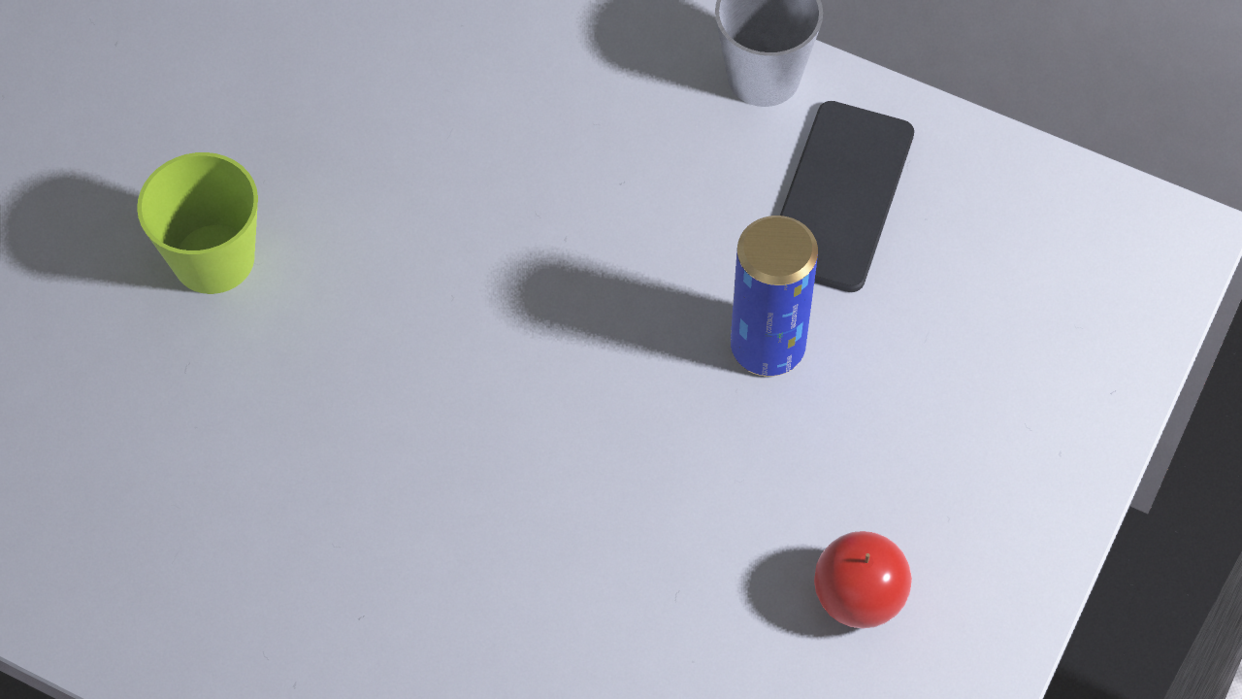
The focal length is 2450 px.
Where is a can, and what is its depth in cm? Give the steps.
Position in the image: (772, 294)
Edges: (733, 290), (811, 300)
Size in pixels = √((811 − 733)² + (300 − 290)²) = 79 px
Real size ≈ 5.2 cm
Distance = focal length × real size / size in pixels = 2450 × 5.2 / 79 = 161.3 cm
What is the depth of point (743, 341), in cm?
167.7
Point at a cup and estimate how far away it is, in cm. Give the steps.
Position in the image: (767, 35)
Edges: (723, 53), (810, 53)
Size in pixels = 810 − 723 = 87 px
Real size ≈ 6.3 cm
Distance = focal length × real size / size in pixels = 2450 × 6.3 / 87 = 177.4 cm
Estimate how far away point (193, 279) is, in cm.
171.7
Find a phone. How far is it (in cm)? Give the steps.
Position in the image: (847, 187)
Edges: (793, 179), (888, 211)
Size in pixels = √((888 − 793)² + (211 − 179)²) = 100 px
Real size ≈ 7.2 cm
Distance = focal length × real size / size in pixels = 2450 × 7.2 / 100 = 176.4 cm
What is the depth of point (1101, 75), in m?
2.093
